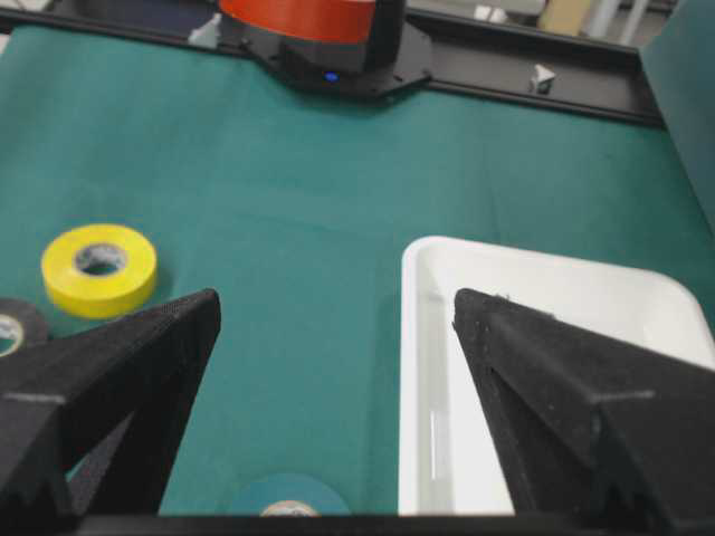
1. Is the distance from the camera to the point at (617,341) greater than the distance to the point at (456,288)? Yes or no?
No
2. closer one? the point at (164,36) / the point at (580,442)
point at (580,442)
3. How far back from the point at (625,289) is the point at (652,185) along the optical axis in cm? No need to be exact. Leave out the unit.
16
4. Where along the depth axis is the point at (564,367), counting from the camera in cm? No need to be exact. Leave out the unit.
10
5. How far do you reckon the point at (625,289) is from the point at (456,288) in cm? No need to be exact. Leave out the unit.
12
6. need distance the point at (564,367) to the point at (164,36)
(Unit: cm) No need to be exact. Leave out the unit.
70
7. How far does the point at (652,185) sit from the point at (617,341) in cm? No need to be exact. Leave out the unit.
63
